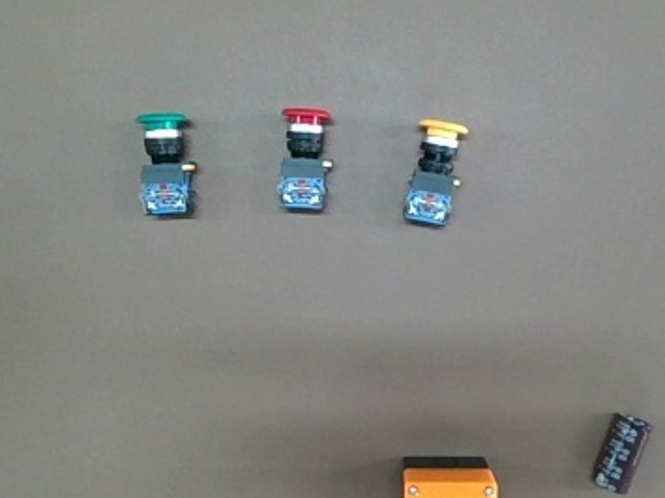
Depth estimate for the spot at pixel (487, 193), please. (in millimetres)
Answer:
589 mm
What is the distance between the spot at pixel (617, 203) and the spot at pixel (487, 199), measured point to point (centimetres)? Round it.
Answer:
11 cm
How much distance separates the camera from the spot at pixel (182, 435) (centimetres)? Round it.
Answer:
62 cm
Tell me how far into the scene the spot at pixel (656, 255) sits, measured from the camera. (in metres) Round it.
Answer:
0.58 m
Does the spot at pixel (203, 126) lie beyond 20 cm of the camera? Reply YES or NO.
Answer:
YES
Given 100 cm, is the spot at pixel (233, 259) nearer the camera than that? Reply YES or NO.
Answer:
YES
